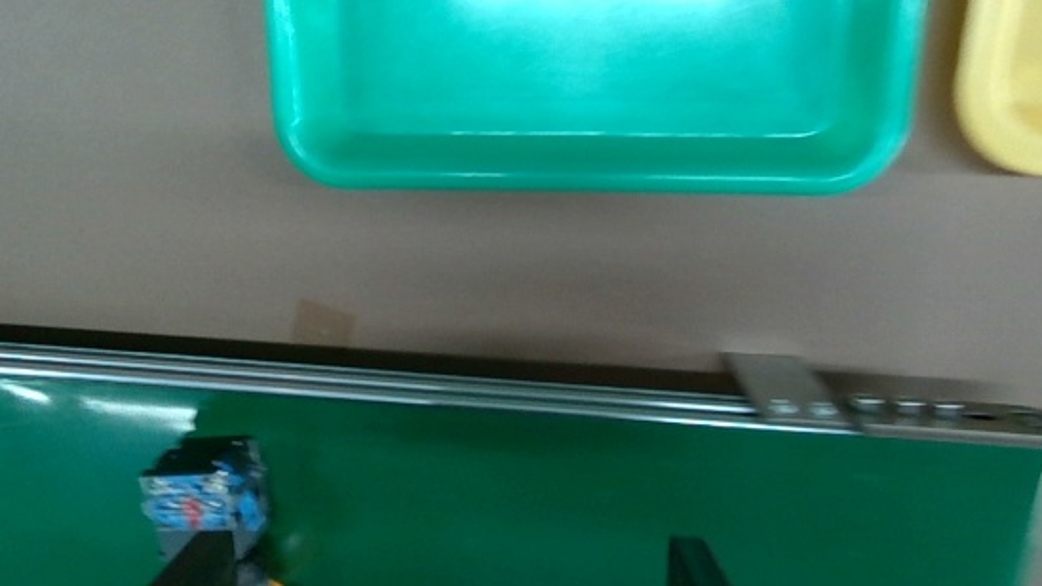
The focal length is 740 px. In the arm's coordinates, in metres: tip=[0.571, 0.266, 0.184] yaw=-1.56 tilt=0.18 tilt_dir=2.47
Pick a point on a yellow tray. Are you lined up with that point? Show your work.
Yellow tray: at (1031, 94)
Going straight down, the gripper lands at: (525, 313)
Gap right in the image ≈ 0.205 m
Gap up in the image ≈ 0.098 m
Image right, in the arm's axes = (cos(yaw), sin(yaw)) = (cos(-1.56), sin(-1.56)) = (0.011, -1.000)
Image up, in the arm's axes = (-sin(yaw), cos(yaw)) = (1.000, 0.011)
Move = gap right × image right + gap up × image up = 0.205 × (0.011, -1.000) + 0.098 × (1.000, 0.011) = (0.100, -0.204) m
Goal = tip + move = (0.571, 0.266) + (0.100, -0.204) = (0.671, 0.062) m
Length of the move = √(0.100² + (-0.204)²) = 0.227 m
Lined up (within 0.02 m)? 0.227 ≥ 0.02, so no
